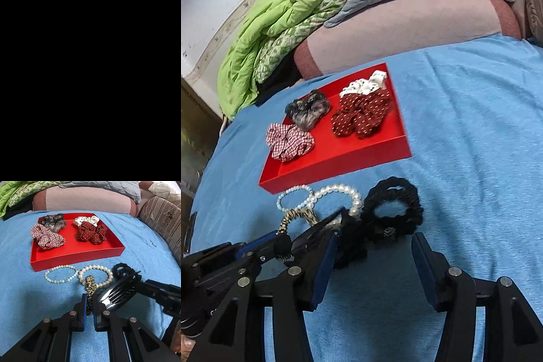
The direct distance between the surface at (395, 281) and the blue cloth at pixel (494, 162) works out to 6 inches.
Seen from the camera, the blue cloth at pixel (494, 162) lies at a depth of 6 inches.
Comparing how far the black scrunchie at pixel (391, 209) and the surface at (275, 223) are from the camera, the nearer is the black scrunchie at pixel (391, 209).
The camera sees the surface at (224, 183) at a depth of 16 inches.
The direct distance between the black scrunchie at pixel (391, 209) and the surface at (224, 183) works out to 19 inches.
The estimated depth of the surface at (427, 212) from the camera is 6 inches.
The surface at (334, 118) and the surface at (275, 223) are 7 inches apart.
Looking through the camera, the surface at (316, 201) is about 9 inches away.
